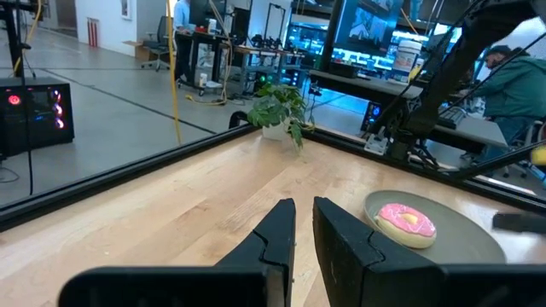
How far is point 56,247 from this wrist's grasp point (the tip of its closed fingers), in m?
0.30

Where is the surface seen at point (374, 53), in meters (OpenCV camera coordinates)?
(0.496, -0.513, 1.369)

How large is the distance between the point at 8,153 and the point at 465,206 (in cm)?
244.1

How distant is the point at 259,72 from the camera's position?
12.605 ft

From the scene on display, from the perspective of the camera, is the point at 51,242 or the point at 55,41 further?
the point at 55,41

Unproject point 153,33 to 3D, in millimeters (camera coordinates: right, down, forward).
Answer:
(-2081, -2106, 4704)

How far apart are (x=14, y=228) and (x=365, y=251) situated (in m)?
0.38

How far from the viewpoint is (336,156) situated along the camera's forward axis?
67.8cm

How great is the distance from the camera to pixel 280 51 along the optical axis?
12.005ft

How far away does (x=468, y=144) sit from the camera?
3.076 ft

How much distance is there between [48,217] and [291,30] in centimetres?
391.0

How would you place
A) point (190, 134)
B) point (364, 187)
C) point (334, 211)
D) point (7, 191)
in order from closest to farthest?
point (334, 211)
point (364, 187)
point (7, 191)
point (190, 134)

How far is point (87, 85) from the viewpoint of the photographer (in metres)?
3.38

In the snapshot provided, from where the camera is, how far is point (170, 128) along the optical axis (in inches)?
103.56

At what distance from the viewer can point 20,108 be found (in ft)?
5.79

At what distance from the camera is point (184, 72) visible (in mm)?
3689

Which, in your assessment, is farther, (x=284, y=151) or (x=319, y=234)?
(x=284, y=151)

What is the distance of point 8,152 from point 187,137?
1.17 meters

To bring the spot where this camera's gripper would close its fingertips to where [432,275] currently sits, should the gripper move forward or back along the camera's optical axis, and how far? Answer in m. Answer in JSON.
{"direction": "back", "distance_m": 0.071}

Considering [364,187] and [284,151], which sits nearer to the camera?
[364,187]

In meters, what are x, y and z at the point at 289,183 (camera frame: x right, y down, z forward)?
(0.026, 0.050, 0.504)

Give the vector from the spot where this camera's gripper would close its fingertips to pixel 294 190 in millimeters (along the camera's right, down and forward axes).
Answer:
(24, 41, 374)

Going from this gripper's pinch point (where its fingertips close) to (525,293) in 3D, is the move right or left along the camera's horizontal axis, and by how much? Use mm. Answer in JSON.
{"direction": "right", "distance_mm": 23}

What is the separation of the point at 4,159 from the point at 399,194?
2304mm

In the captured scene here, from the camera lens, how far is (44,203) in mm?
318

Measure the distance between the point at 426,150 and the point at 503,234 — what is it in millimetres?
263

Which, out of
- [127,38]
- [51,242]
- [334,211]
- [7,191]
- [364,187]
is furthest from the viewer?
[127,38]
